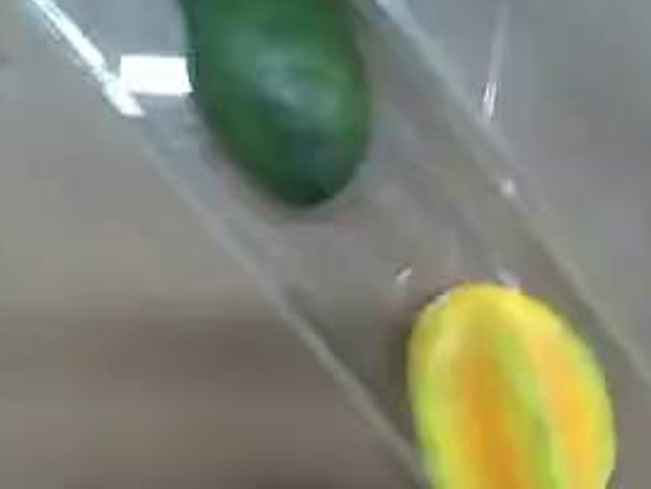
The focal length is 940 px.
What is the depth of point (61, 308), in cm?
38.9
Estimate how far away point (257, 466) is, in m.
0.41
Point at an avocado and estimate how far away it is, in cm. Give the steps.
Position in the image: (277, 59)
Edge pixels: (189, 78), (356, 48)
Span in pixels = √((356 - 189)² + (78 - 48)²) = 170 px
Physical span ≈ 5.5 cm
Depth = focal length × physical span / span in pixels = 940 × 5.5 / 170 = 30.4 cm
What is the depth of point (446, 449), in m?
0.33
